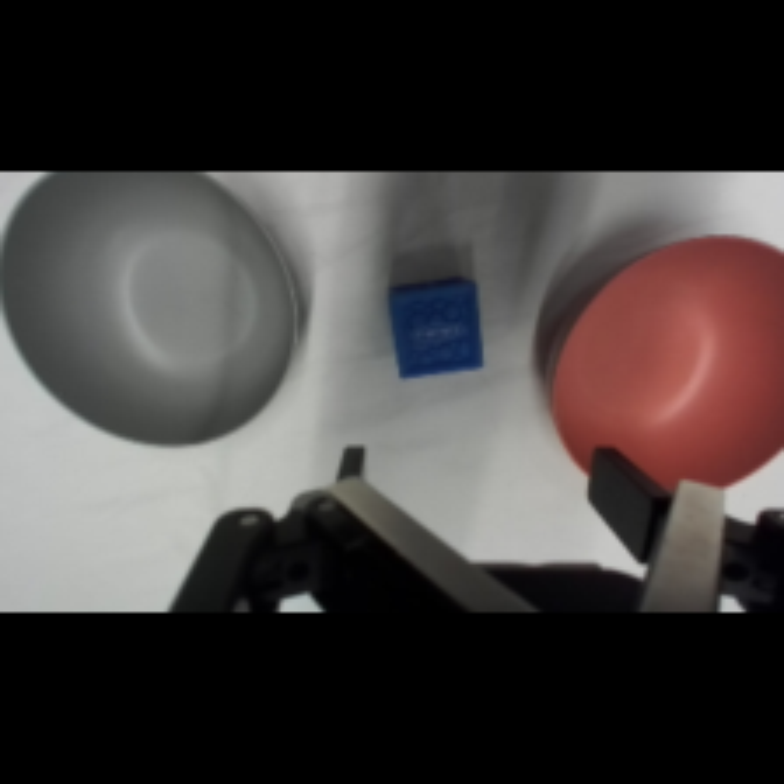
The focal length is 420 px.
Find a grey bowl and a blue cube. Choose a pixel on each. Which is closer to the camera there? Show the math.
Grey bowl: at (152, 306), depth ≈ 31.0 cm
Blue cube: at (435, 327), depth ≈ 27.2 cm
Comparison: 27.2 < 31.0
Closer to the camera: blue cube
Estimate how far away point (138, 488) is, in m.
0.36
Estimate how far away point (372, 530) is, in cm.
9.3
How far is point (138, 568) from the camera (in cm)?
38.7
